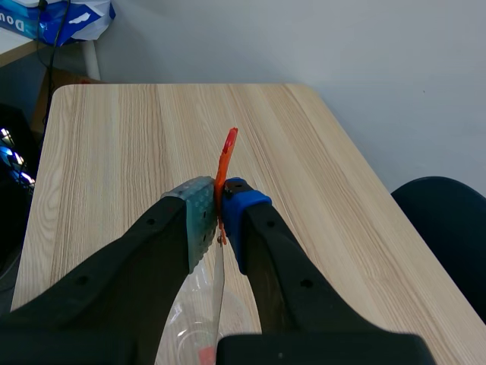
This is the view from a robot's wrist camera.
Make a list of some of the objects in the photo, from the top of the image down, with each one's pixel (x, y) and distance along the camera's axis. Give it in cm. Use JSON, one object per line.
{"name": "blue plastic package", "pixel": [86, 20], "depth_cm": 67.1}
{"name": "cardboard box", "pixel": [60, 77], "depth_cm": 90.1}
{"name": "dark blue chair", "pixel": [449, 216], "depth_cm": 49.7}
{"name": "clear plastic cup", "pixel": [190, 334], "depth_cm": 34.5}

